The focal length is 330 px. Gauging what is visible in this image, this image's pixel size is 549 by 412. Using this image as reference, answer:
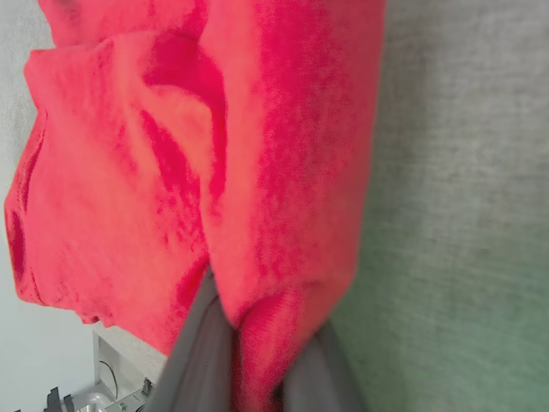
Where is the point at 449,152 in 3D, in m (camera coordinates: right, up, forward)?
(0.042, 0.013, 0.080)

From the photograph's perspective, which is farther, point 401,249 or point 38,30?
point 38,30

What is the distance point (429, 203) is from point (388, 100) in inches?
1.13

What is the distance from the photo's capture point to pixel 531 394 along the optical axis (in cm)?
7.9

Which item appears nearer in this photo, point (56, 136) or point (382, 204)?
point (382, 204)

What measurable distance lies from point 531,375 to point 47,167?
20.6cm

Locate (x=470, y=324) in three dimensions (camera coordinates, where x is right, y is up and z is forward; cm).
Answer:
(4.9, -3.0, 8.5)

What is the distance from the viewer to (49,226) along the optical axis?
6.40 inches

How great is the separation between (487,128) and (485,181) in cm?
1.2

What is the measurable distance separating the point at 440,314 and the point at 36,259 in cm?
19.8

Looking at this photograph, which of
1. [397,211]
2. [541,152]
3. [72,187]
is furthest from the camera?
[72,187]

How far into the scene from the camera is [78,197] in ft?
0.48

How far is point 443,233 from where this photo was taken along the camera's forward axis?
0.277 ft

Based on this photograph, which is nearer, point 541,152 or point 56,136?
point 541,152

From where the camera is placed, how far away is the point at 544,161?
2.77 inches

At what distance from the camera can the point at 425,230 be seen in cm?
8.7

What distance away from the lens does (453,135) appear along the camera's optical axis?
0.08m

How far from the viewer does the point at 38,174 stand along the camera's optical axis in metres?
0.17

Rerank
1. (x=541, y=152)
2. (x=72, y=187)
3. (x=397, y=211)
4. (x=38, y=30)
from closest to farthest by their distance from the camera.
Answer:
(x=541, y=152)
(x=397, y=211)
(x=72, y=187)
(x=38, y=30)

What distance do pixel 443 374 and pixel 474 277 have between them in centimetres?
3.0

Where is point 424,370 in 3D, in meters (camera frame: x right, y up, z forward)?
(0.042, -0.046, 0.094)

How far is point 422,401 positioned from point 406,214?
2.18 inches

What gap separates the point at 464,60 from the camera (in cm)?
7.6
